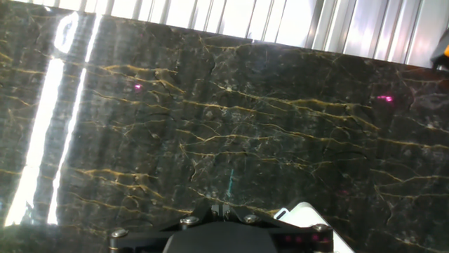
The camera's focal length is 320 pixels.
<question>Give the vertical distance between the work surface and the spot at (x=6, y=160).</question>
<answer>Approx. 0.0 centimetres</answer>
